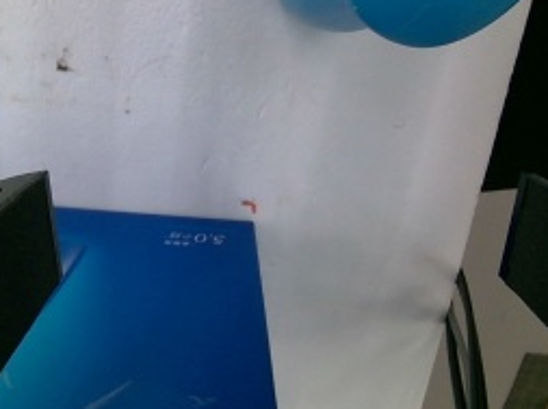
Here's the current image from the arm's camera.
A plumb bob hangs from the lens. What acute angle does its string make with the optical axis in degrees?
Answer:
About 24 deg.
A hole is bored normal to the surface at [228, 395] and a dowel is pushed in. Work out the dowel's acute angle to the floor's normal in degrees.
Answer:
About 89 deg.
